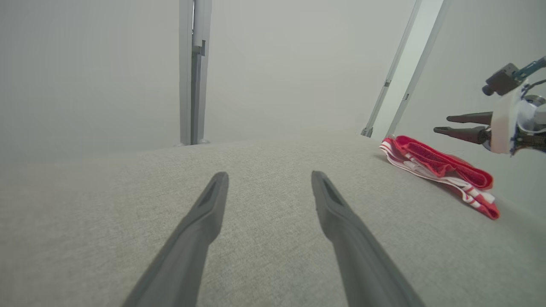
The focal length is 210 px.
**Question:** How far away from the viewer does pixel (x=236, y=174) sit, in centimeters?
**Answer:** 23.1 cm.

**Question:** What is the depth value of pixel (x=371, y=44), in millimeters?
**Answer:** 853 mm.

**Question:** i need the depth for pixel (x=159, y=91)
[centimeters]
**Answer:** 47.8 cm.

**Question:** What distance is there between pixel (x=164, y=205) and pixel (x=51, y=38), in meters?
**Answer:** 0.415 m.

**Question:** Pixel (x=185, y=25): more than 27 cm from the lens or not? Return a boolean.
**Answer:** True

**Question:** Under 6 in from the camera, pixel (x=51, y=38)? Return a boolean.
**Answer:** False

